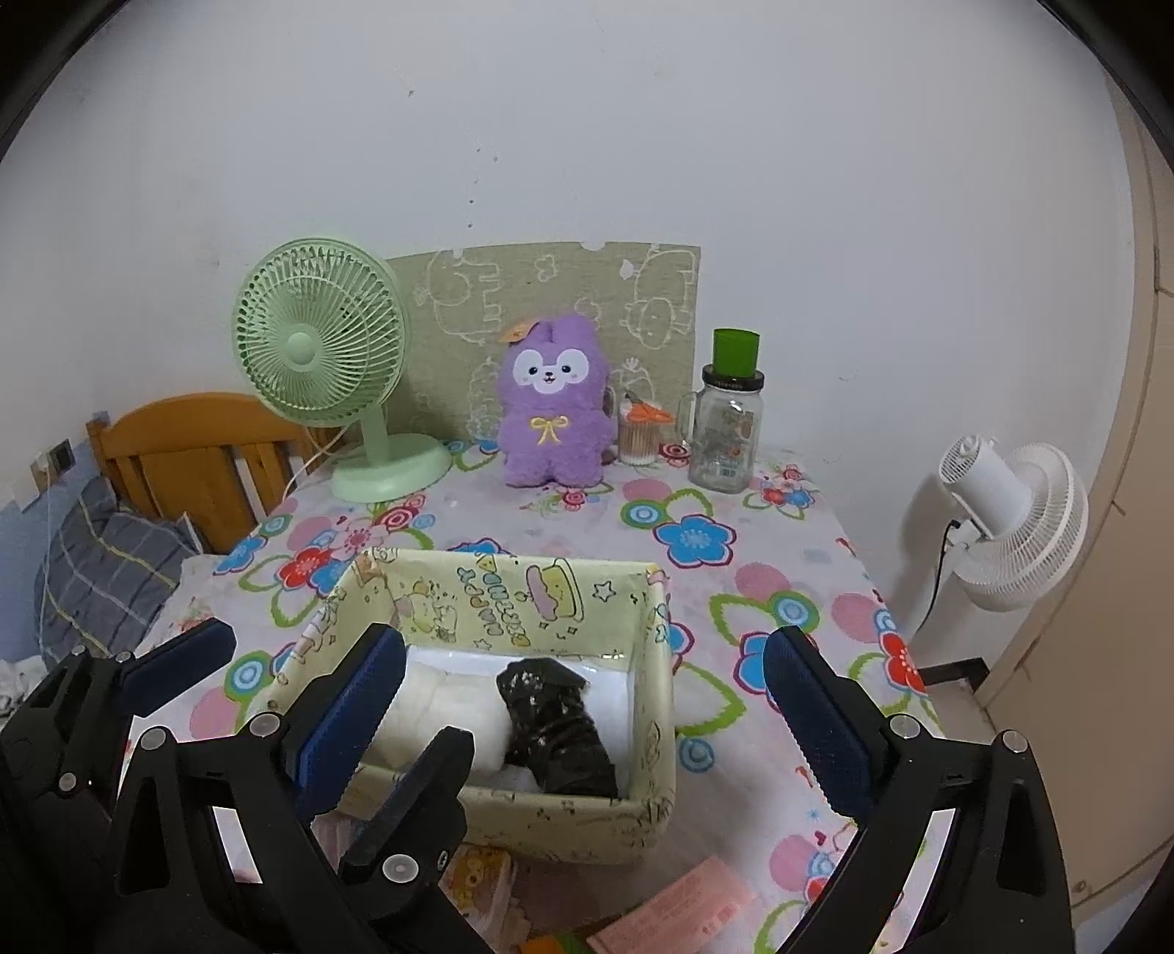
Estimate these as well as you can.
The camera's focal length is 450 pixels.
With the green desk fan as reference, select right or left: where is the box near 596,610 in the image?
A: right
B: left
A

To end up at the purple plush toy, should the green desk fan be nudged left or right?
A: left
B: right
B

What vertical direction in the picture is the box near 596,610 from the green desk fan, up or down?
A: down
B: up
A

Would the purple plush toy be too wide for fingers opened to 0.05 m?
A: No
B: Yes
B

